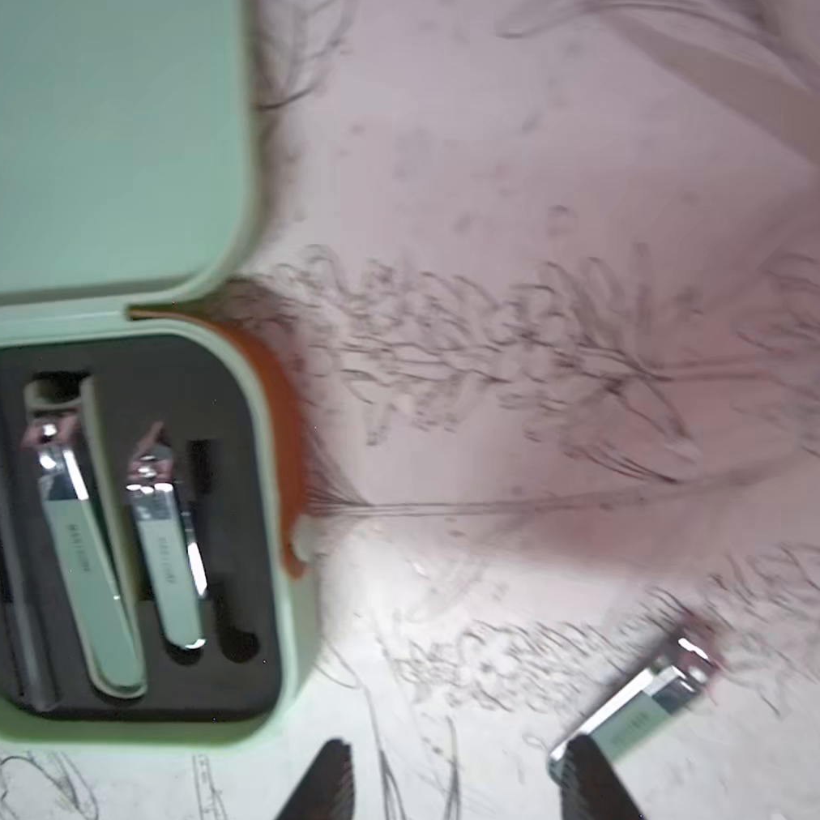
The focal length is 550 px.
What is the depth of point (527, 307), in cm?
13.8
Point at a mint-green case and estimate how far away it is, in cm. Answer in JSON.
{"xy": [51, 111], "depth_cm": 14.3}
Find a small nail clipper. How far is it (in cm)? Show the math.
Location: (164, 523)
Endpoints: (142, 439), (196, 648)
Size in the image = sqrt((196 - 142)**2 + (648 - 439)**2) = 216 px
Actual size ~ 5.6 cm
Depth = focal length * actual size / size in the image = 550 * 5.6 / 216 = 14.3 cm
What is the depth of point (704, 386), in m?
0.137
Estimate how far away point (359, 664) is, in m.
0.159
